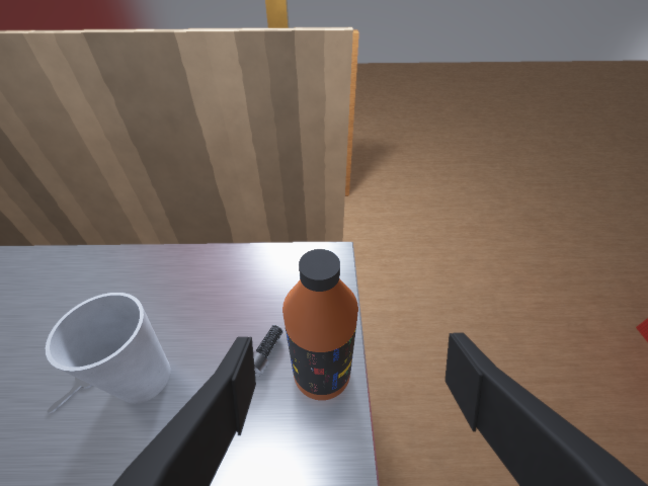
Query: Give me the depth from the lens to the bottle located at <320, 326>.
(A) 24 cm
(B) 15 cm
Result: A
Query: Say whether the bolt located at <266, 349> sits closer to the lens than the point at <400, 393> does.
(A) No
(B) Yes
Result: B
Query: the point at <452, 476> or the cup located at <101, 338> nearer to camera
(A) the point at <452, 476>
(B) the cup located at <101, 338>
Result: B
